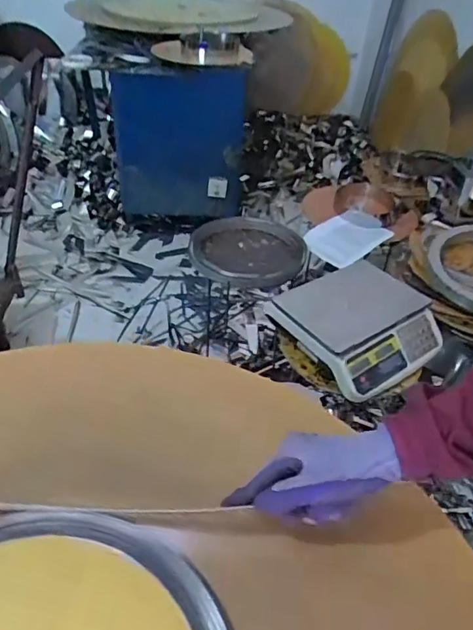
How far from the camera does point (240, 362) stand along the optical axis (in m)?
1.768

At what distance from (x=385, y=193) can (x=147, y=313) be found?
105.3 cm

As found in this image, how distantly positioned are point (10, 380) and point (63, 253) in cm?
183.8

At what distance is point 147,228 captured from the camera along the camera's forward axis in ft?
8.187

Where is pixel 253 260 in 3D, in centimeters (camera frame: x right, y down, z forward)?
(5.0, -16.1, 147.2)

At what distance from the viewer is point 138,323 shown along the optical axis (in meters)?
1.949

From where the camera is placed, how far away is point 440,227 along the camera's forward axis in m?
1.560

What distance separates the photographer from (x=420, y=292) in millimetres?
1295

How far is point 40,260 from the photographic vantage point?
223.4 cm

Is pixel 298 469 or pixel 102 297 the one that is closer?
pixel 298 469

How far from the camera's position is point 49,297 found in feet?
6.665

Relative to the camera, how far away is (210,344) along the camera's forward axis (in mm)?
1850

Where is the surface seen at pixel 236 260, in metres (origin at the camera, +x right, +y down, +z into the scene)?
(-0.001, -0.160, 1.464)

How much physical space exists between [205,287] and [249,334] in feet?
0.952

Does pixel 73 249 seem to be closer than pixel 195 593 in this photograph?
No

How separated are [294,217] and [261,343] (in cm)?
118.1

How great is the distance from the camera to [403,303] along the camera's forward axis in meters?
1.283

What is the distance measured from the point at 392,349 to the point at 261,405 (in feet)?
2.122

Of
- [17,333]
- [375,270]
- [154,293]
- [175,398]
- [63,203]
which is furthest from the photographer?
[63,203]

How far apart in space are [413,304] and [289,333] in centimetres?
35.3

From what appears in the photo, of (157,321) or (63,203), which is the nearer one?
(157,321)

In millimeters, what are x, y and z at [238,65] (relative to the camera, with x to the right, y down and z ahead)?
(8, -1274, 2522)

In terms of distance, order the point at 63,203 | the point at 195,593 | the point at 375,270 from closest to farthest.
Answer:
the point at 195,593, the point at 375,270, the point at 63,203
